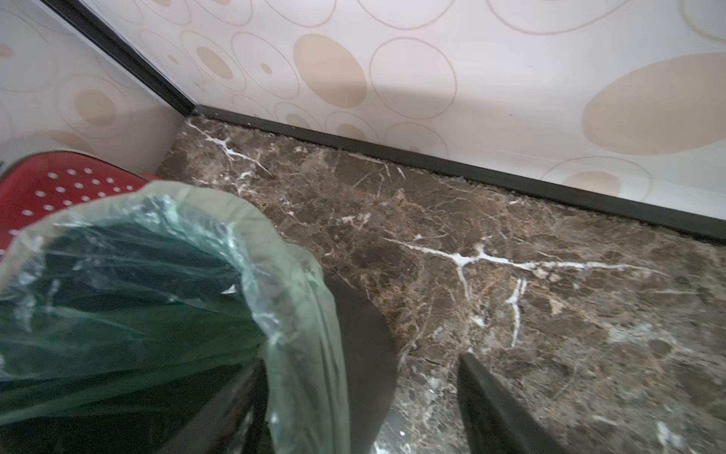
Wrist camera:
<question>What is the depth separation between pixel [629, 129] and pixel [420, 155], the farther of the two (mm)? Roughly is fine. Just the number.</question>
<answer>154</answer>
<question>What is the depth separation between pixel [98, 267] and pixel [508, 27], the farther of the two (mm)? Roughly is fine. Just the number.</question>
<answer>55</answer>
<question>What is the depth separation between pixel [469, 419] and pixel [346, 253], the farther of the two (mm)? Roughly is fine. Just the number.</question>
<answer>269</answer>
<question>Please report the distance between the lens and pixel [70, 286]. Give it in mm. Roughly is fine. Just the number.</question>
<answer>148</answer>
